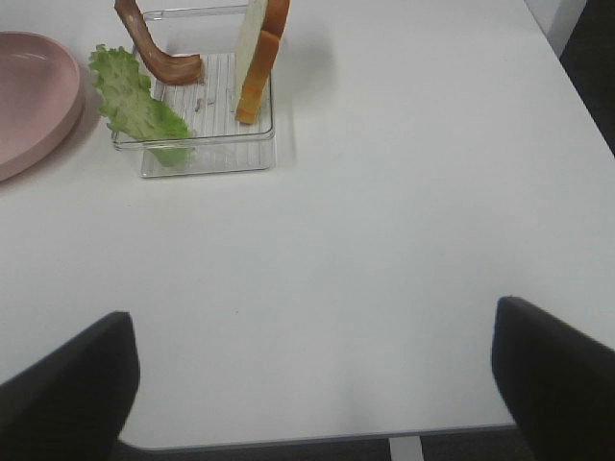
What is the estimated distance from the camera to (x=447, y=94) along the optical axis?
1.547 feet

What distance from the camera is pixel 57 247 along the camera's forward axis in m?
0.384

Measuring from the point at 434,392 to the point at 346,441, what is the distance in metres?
0.064

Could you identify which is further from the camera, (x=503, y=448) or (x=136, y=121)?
(x=136, y=121)

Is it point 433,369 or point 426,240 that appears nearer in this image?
point 433,369

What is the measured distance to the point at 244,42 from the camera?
0.453 meters

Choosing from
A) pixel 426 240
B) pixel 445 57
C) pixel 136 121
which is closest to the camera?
pixel 426 240

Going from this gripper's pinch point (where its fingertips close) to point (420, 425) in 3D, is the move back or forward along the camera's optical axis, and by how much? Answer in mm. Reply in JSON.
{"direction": "forward", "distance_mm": 179}

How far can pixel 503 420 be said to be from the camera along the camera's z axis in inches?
11.80

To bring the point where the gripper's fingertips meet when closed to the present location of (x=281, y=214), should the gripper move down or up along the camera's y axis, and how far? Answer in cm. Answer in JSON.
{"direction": "up", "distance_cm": 3.0}

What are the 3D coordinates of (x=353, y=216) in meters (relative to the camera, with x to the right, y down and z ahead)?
(0.037, 0.003, 0.391)

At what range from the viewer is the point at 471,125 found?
0.447 m

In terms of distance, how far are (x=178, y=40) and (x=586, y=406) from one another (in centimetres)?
53.9

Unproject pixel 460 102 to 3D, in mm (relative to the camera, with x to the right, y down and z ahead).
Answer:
(147, -107, 465)

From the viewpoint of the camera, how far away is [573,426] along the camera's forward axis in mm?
89

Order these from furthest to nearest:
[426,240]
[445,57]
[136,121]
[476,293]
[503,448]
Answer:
1. [445,57]
2. [136,121]
3. [426,240]
4. [476,293]
5. [503,448]

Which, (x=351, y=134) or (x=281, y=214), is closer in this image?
(x=281, y=214)

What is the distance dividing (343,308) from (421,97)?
23.7 cm

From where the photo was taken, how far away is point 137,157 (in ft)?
1.317

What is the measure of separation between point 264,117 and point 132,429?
27.9 centimetres

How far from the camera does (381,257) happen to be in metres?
0.368

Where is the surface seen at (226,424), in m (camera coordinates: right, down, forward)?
(-0.051, 0.133, 0.303)

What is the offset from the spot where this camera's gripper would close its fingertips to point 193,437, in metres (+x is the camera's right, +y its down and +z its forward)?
(-0.071, 0.108, 0.179)

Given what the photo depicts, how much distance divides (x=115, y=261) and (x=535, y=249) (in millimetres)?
322

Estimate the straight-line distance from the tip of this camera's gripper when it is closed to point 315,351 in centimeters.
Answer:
21.7

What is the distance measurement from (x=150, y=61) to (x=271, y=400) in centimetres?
34.0

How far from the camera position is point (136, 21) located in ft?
1.461
